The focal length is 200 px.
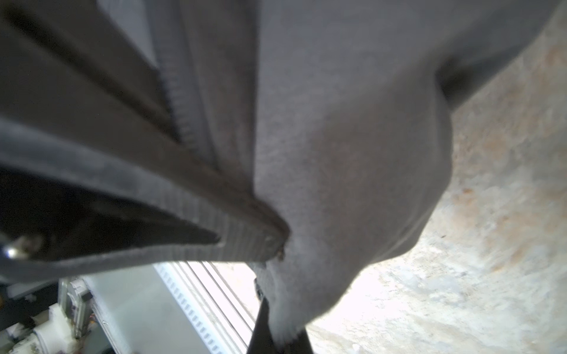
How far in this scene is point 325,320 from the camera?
21.9 cm

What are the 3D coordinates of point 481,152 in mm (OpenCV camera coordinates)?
(140, -22, 135)

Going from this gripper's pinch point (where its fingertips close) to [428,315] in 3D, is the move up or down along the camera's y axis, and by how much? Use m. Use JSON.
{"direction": "down", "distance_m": 0.052}

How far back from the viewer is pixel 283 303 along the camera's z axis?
0.063 meters

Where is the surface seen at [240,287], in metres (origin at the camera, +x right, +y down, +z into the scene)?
(-0.048, 0.130, 0.276)

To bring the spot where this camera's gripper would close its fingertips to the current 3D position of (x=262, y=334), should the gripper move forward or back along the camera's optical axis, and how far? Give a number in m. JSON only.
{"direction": "back", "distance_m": 0.027}

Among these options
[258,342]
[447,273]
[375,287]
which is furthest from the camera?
[375,287]

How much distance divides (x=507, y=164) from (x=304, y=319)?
167mm

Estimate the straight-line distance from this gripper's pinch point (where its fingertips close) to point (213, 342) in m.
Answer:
0.308

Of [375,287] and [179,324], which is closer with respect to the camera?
[375,287]

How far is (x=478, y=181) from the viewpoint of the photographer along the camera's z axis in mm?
138

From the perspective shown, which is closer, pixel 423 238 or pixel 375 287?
pixel 423 238

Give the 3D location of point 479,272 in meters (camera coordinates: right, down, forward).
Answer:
(0.152, 0.059, 0.147)

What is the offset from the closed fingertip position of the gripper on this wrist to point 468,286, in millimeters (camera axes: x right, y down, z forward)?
(149, 21, 57)

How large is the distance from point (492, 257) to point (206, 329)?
0.366 meters

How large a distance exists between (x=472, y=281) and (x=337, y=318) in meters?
0.122

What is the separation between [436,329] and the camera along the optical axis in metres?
0.168

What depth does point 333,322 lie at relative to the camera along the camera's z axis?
0.215 metres

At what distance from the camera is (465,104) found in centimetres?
13.5

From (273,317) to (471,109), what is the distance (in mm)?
174

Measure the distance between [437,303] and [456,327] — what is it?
21 mm

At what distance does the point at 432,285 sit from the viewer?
163 millimetres

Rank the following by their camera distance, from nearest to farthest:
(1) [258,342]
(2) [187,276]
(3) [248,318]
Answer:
1. (1) [258,342]
2. (3) [248,318]
3. (2) [187,276]

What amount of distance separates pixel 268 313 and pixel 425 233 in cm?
15.0

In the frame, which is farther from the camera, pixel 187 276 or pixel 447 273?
pixel 187 276

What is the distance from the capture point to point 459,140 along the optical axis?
0.457 feet

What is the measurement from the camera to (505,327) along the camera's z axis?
14.5cm
